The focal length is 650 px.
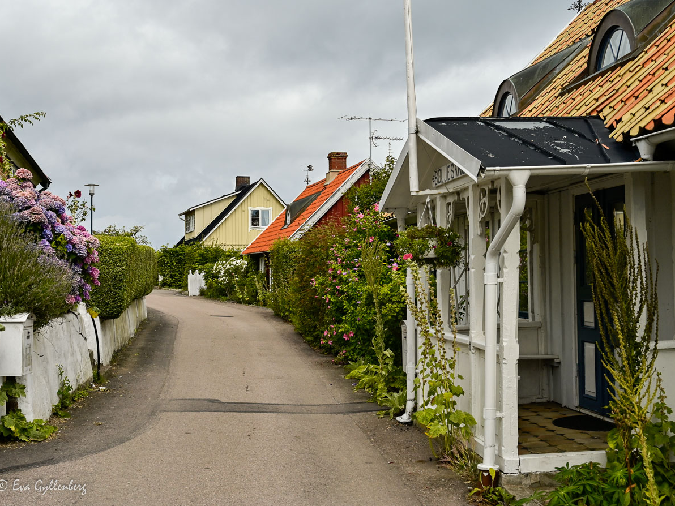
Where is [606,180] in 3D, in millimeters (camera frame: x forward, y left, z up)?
(6541, -2713, 727)

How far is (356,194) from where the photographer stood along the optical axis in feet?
66.4

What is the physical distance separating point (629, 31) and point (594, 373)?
4.08 meters

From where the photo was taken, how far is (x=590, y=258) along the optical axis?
4857 millimetres

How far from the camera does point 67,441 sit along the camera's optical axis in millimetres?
7249

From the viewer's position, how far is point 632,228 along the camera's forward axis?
18.0ft

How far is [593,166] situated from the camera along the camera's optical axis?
522cm

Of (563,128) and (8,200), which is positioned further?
(8,200)

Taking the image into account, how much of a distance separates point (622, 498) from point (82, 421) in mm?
6292

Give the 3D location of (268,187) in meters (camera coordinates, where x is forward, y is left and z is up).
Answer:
(45.20, 4.79, 4.56)

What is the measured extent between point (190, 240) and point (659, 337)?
4595cm

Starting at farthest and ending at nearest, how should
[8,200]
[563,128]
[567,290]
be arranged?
[8,200] > [567,290] > [563,128]

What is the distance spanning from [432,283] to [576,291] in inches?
92.7

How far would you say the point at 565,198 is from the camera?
24.2ft

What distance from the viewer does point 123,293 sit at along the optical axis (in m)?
12.6

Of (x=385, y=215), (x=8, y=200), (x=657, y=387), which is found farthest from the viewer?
(x=385, y=215)

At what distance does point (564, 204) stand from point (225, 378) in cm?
650

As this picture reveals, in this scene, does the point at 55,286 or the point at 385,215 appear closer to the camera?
the point at 55,286

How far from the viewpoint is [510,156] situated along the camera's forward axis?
532cm

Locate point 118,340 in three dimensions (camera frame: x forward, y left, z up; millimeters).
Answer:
(13894, 4646, -1853)

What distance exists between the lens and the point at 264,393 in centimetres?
1013

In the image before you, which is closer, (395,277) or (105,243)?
(395,277)

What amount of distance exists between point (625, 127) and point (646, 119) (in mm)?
279
